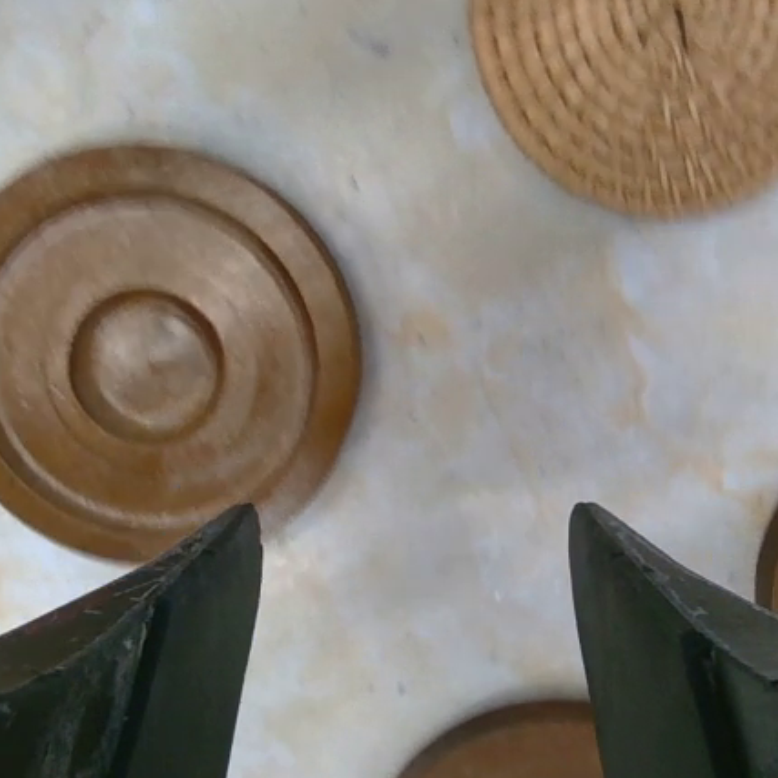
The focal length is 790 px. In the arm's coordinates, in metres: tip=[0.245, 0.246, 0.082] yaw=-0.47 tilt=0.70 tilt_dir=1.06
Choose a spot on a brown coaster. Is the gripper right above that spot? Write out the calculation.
Brown coaster: pixel (148, 345)
Where the gripper would land: (410, 443)
Gap right in the picture ≈ -0.068 m
Gap up in the picture ≈ 0.027 m
Picture right, in the arm's axes = (cos(yaw), sin(yaw)) = (cos(-0.47), sin(-0.47)) = (0.892, -0.453)
Picture up, in the arm's axes = (-sin(yaw), cos(yaw)) = (0.453, 0.892)
Move = gap right · picture right + gap up · picture up = -0.068 · (0.892, -0.453) + 0.027 · (0.453, 0.892) = (-0.048, 0.055) m
New position = tip + move = (0.245, 0.246) + (-0.048, 0.055) = (0.197, 0.301) m
Length of the move = √((-0.048)² + 0.055²) = 0.073 m
Lined up (within 0.02 m)? 0.073 ≥ 0.02, so no
